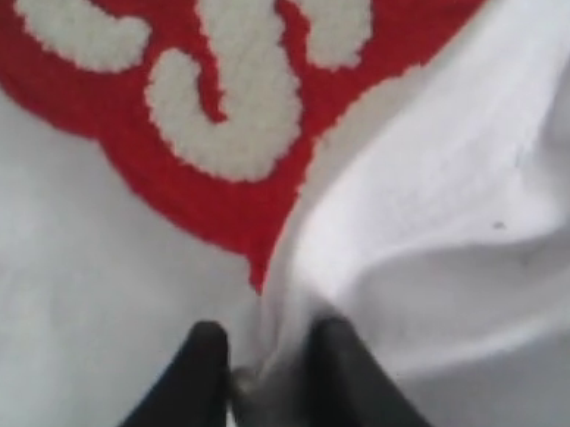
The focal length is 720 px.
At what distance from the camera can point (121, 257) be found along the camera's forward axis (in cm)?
14.8

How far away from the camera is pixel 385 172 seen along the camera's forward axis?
0.420ft

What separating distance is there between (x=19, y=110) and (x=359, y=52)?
6.9 centimetres

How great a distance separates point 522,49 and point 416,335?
5.5cm

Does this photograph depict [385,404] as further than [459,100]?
No

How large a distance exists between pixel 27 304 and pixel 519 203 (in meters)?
0.10

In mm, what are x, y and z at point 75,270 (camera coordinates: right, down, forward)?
(-44, 12, 151)

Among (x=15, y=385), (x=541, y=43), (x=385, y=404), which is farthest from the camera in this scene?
(x=15, y=385)

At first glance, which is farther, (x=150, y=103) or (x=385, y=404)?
(x=150, y=103)

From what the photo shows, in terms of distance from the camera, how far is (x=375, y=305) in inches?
5.40

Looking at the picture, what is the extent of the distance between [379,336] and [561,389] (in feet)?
0.12

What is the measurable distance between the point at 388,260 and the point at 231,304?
0.03 meters

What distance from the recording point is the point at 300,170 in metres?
0.13

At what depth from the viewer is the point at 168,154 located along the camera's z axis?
0.454ft

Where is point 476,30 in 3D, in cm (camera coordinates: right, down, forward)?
(3.2, -3.1, 12.0)

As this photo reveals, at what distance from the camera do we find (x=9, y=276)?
0.508ft

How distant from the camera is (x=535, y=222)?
5.29 inches

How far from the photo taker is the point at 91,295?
0.15m

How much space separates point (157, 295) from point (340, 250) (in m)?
0.04

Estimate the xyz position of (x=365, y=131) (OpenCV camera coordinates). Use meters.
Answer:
(0.014, -0.014, 0.125)

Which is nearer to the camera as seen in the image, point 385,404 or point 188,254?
point 385,404

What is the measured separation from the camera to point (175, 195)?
0.14 meters

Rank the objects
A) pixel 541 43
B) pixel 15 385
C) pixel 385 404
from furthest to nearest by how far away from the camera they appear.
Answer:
pixel 15 385 → pixel 541 43 → pixel 385 404
